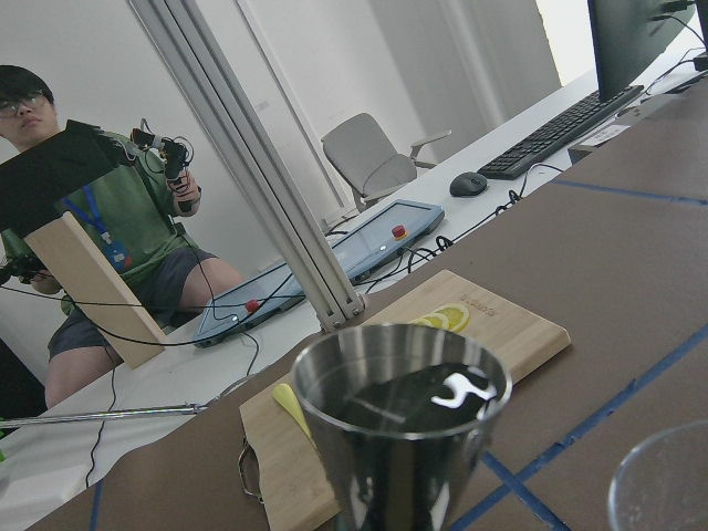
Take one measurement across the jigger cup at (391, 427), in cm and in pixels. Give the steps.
Actual span: about 7.0 cm
Opposite edges: (310, 427), (491, 427)
Span in pixels = 491 - 310 = 181 px
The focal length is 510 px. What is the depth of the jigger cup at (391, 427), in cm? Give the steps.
Depth = focal length * actual span / span in pixels = 510 * 7.0 / 181 = 19.7 cm
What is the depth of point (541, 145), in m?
1.23
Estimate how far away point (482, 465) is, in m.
0.43
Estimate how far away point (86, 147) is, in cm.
112.9
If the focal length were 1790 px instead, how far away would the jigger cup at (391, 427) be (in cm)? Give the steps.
Depth = focal length * actual span / span in pixels = 1790 * 7.0 / 181 = 69.2 cm
